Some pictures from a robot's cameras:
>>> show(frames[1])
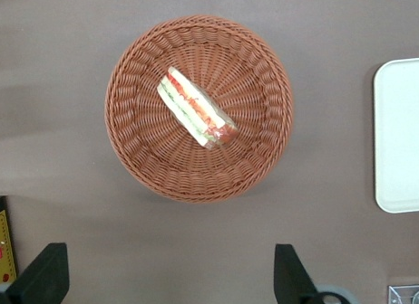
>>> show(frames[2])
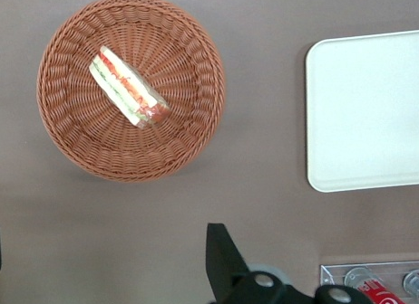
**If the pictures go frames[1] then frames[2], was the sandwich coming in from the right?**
Yes

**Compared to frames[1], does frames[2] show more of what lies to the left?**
No

